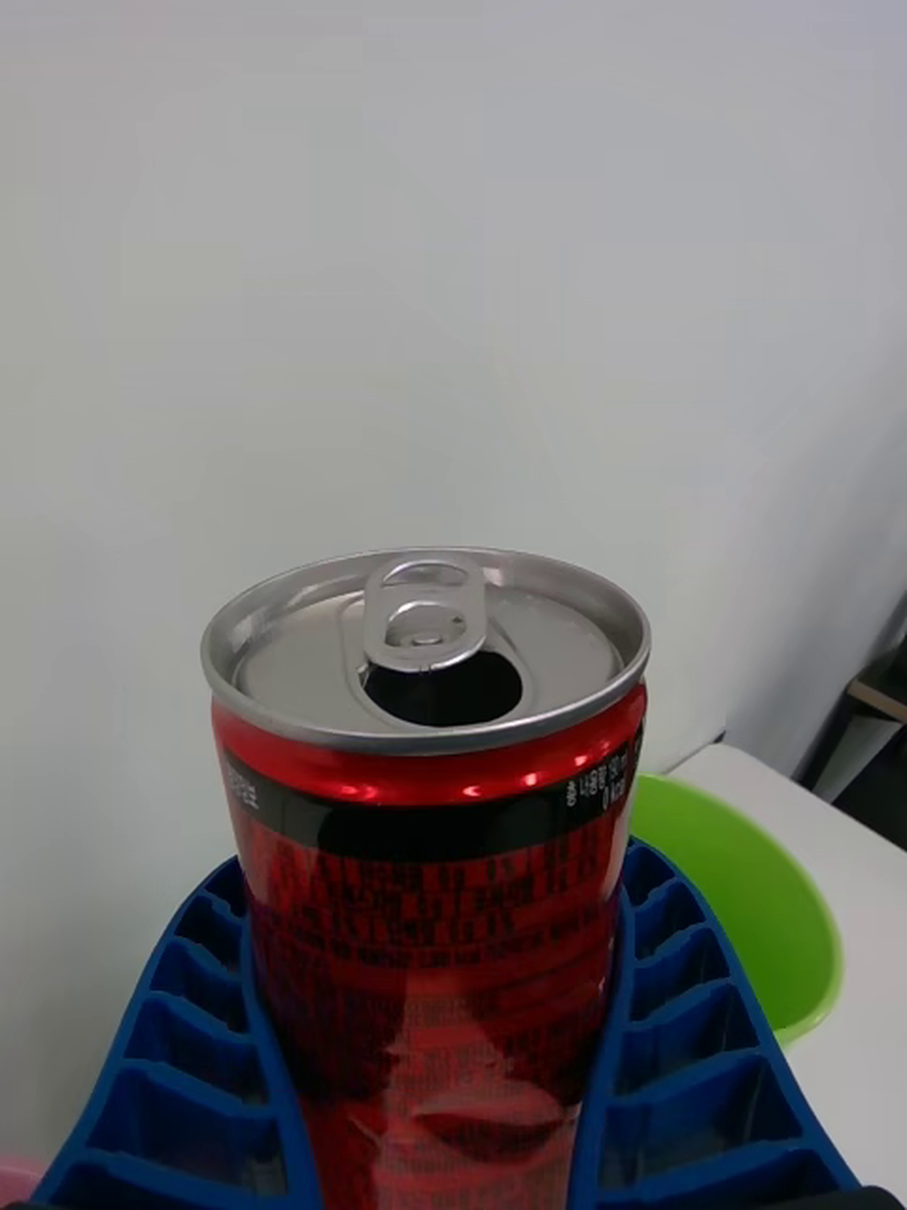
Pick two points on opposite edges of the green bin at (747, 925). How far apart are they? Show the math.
Real size ≈ 13.9 cm
Edge pixels: (667, 779), (828, 1008)
Apparent size = sqrt((828 - 667)^2 + (1008 - 779)^2) = 280 px
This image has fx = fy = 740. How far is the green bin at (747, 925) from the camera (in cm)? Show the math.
Depth = focal length * real size / apparent size = 740 * 13.9 / 280 = 36.7 cm
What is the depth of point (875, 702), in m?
1.374
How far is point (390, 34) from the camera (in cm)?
22.8
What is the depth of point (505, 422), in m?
0.349
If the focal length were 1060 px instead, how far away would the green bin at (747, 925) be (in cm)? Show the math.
Depth = focal length * real size / apparent size = 1060 * 13.9 / 280 = 52.6 cm
